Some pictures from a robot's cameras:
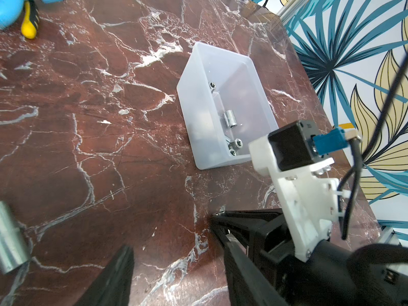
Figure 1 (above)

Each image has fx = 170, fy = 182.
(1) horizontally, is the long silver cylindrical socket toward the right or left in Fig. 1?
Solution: left
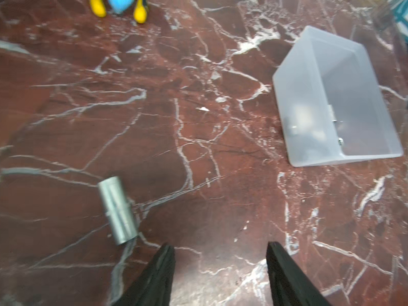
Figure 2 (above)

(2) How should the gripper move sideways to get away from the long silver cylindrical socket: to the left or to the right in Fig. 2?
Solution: right
